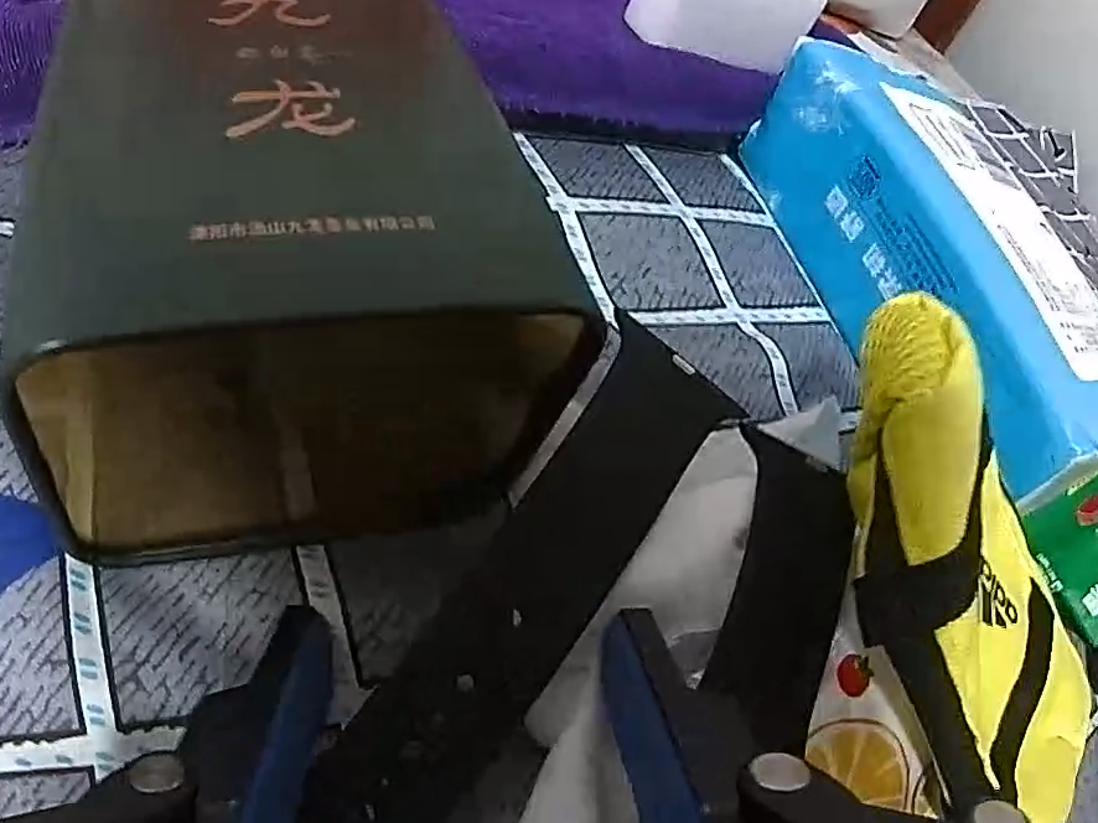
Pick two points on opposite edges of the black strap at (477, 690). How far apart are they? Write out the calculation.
Actual size: about 1.9 cm
Edges: (413, 647), (521, 720)
Size in pixels = sqrt((521 - 413)^2 + (720 - 647)^2) = 130 px
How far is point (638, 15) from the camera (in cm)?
27.5
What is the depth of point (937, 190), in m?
0.175
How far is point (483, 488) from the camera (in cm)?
13.7
